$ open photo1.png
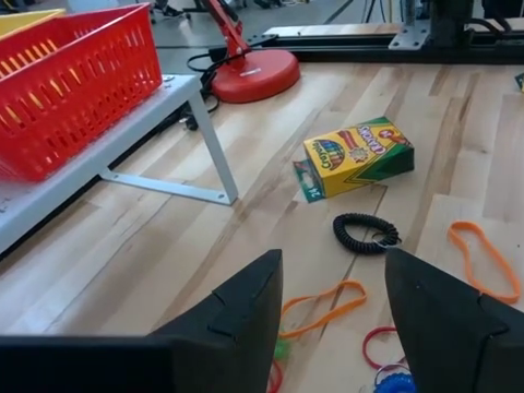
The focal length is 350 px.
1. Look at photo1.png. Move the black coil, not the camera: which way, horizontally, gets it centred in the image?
left
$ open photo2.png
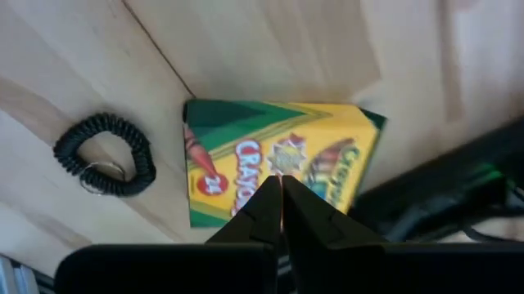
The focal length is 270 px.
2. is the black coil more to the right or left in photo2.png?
left
